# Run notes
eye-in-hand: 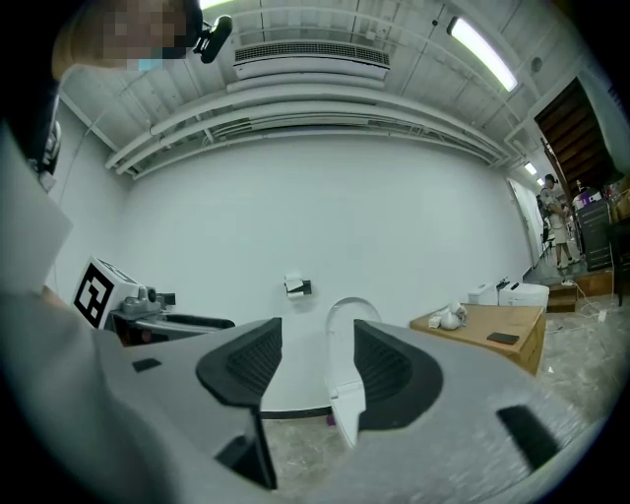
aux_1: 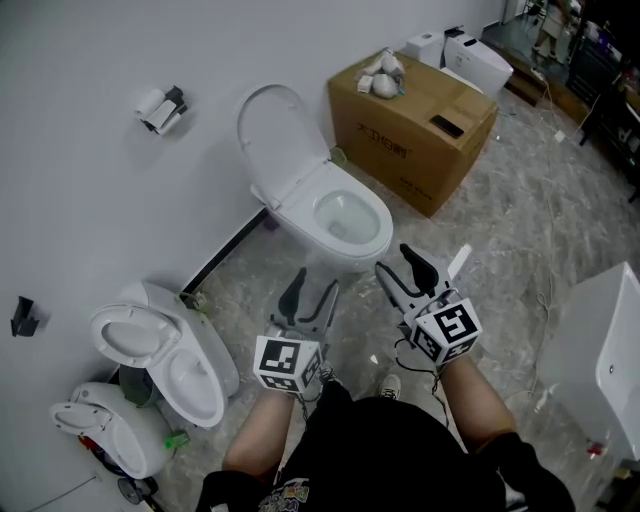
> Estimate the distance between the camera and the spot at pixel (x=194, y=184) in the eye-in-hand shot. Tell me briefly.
Approximately 112.1 cm.
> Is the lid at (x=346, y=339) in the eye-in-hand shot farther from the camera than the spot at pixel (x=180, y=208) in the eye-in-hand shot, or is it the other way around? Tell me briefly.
the spot at pixel (x=180, y=208) in the eye-in-hand shot
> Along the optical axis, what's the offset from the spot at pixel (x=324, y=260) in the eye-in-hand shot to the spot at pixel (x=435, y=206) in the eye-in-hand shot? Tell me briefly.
22.0 cm farther.
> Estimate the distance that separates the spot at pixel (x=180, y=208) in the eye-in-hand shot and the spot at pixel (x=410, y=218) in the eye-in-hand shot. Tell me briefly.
Around 211.5 cm.
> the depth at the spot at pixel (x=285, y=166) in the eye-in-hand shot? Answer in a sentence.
The spot at pixel (x=285, y=166) in the eye-in-hand shot sits about 122.4 cm away.
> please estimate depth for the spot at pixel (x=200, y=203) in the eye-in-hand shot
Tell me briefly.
108.5 cm.
